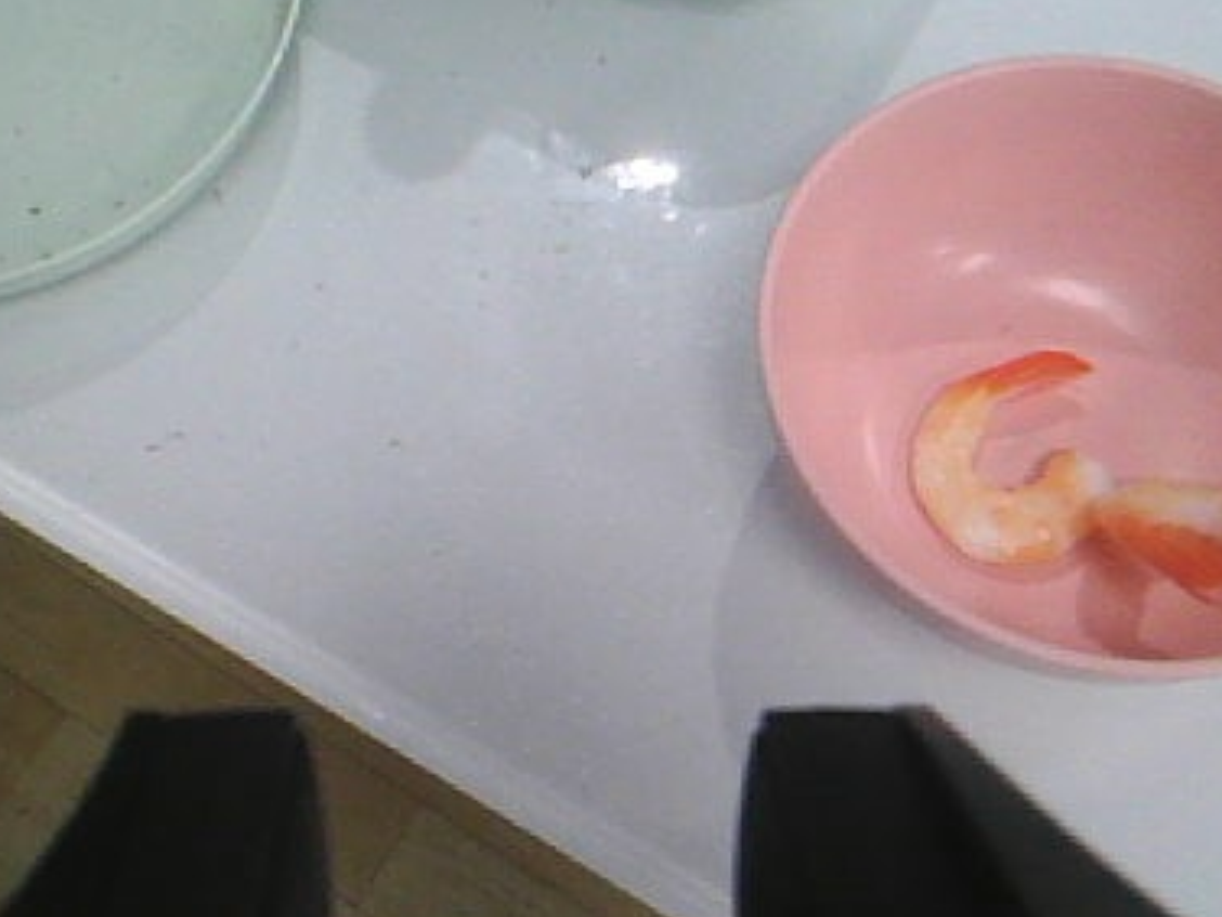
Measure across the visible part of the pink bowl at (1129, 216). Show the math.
True size ≈ 12.8 cm
Edges: (1113, 63), (1113, 671)
Apparent size = 671 − 63 = 608 px
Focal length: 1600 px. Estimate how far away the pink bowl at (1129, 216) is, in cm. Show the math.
Depth = focal length × true size ÷ apparent size = 1600 × 12.8 ÷ 608 = 33.7 cm
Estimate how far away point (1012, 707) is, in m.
0.345
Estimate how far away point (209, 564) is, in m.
0.363
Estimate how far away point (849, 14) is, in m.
0.423
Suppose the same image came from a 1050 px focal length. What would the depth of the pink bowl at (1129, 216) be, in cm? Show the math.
Depth = focal length × true size ÷ apparent size = 1050 × 12.8 ÷ 608 = 22.1 cm
